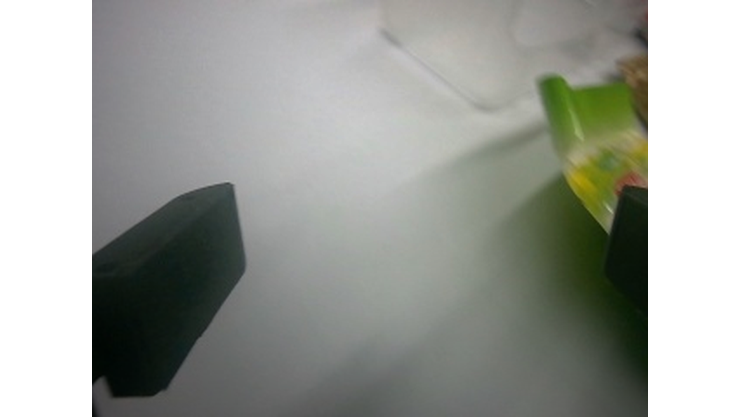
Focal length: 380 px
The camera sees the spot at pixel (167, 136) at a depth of 193 millimeters.
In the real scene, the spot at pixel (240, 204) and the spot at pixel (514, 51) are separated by 186 millimeters, point to point.
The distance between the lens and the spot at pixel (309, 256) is 164 millimeters.
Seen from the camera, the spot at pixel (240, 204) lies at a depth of 175 millimeters.
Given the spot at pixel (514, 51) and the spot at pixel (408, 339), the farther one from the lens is the spot at pixel (514, 51).
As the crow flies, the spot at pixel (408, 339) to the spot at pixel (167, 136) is 152 millimeters.
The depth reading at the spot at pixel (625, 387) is 147 millimeters.
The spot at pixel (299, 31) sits 271 millimeters from the camera.
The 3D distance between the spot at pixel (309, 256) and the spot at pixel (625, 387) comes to 143 millimeters.
